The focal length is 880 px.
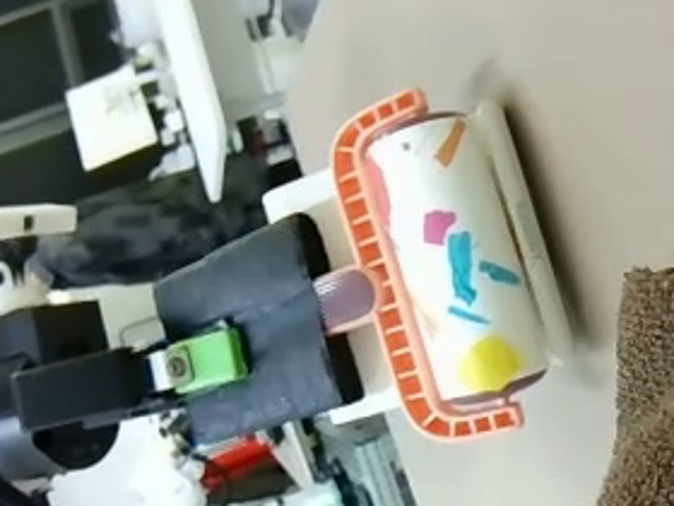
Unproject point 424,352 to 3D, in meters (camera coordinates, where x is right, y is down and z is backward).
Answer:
(0.031, 0.035, -0.311)

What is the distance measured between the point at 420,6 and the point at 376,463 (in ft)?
5.682

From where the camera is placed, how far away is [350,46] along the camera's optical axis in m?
0.518

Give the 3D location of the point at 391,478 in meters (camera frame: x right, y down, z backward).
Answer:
(0.123, 0.528, -2.019)

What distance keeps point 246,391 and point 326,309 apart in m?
0.054

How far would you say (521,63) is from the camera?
12.21 inches

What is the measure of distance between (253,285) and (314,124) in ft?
1.136

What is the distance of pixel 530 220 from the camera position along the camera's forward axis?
1.062ft

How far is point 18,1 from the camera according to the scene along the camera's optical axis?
6.031 metres

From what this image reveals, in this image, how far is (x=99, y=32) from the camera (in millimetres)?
6109

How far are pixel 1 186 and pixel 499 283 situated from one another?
6.226 m

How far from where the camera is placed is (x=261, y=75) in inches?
61.83

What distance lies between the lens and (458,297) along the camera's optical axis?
0.982 feet

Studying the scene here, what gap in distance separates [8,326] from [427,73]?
23.6 centimetres

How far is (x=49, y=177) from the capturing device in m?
6.052

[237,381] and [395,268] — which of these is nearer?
[395,268]

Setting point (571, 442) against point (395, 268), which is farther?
point (571, 442)

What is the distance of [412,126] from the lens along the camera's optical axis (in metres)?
0.305

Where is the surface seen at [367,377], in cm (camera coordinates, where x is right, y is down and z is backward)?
(1.2, 4.9, -34.5)

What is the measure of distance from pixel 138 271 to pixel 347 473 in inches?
29.96
